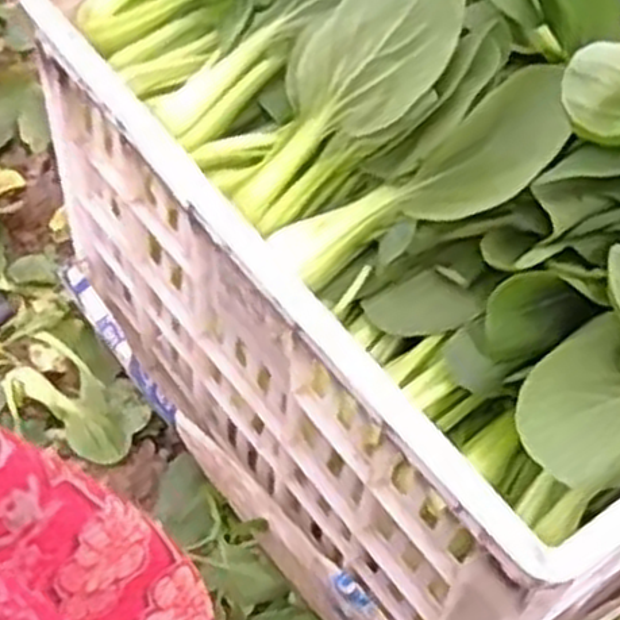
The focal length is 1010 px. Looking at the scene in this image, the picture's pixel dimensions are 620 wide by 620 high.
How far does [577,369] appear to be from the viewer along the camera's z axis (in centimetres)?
50.3

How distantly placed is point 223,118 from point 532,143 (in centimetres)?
18.4

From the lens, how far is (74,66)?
2.127 feet

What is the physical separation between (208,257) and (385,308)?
119mm

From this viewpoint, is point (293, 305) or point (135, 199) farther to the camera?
point (135, 199)

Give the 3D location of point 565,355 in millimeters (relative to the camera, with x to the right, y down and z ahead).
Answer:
(127, 23, 498)

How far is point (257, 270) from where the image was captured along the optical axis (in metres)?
0.567

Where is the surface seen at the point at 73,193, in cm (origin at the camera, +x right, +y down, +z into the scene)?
(-17.5, -8.4, 76.9)

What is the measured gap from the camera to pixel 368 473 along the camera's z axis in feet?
1.871

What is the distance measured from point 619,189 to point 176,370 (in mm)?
378

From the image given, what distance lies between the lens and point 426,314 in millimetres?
599

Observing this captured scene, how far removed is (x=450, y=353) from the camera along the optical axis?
0.574 m

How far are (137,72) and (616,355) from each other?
349 millimetres

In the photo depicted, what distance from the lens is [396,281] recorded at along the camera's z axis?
614mm

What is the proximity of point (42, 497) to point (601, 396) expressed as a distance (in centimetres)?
39.6

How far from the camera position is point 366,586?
2.160 feet

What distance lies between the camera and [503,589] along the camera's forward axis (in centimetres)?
51.0

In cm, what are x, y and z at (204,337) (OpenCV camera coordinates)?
(-7.2, 2.0, 69.9)

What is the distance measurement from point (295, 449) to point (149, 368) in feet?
0.742
